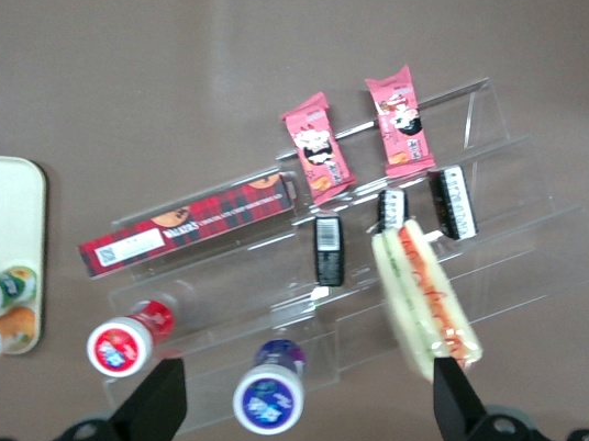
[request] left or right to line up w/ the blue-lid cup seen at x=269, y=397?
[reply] For alignment with the blue-lid cup seen at x=269, y=397, the direction of travel is left.
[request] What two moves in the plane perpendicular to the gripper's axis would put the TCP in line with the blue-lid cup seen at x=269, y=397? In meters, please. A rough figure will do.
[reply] The alignment correction needed for the blue-lid cup seen at x=269, y=397 in the gripper's frame is 0.05m to the left and 0.12m down.
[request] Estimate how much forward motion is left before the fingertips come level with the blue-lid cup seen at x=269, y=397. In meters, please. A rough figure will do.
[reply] Depth-wise, along the approach, the blue-lid cup seen at x=269, y=397 lies in front of the fingers by 0.18m.
